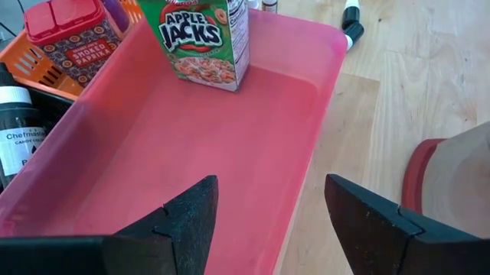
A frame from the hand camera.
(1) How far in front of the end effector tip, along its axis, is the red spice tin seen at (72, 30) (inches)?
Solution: 5.2 inches
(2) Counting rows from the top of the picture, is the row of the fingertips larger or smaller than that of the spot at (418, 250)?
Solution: smaller
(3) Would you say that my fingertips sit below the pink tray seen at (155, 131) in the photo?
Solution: yes
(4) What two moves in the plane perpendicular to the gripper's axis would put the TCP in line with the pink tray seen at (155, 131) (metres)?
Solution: 0.104 metres left, 0.022 metres down
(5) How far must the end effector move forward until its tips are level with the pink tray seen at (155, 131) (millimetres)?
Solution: 144 millimetres
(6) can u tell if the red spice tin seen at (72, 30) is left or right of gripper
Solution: left
